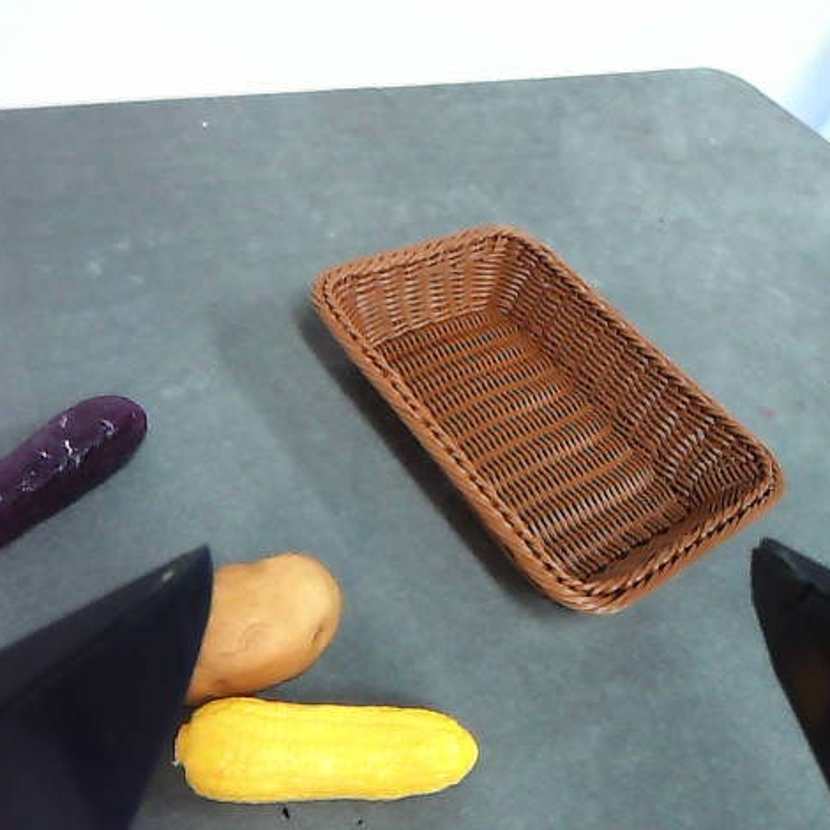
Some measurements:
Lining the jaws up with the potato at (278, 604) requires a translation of 96 mm to the left and 145 mm down.
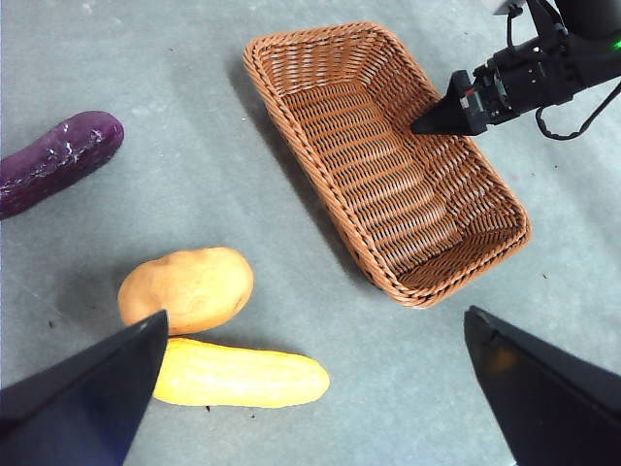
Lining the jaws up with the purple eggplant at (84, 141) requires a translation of 181 mm to the left and 19 mm up.
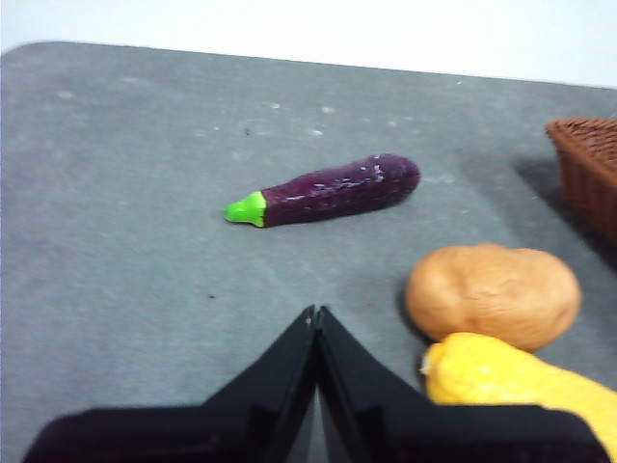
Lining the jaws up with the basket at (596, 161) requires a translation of 223 mm to the right and 2 mm up.
